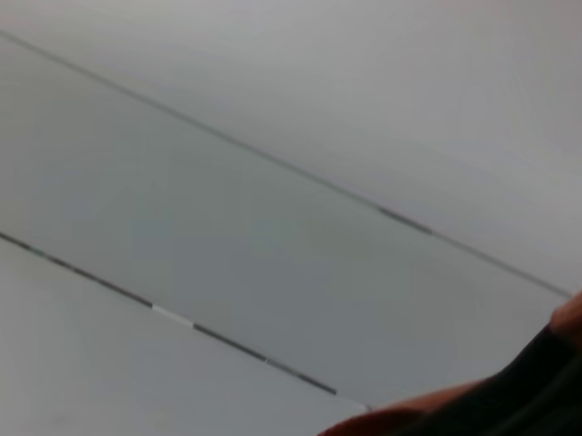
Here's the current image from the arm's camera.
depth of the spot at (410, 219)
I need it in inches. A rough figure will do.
It's about 25 inches away.
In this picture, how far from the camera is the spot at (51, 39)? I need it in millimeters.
607 millimeters or so.
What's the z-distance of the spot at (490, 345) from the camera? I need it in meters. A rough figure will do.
Approximately 0.74 meters.
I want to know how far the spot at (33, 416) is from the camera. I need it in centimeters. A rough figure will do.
88 centimeters from the camera.
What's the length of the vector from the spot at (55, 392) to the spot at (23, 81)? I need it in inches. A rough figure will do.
My estimate is 16 inches.
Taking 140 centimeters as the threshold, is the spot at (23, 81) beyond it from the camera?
No.
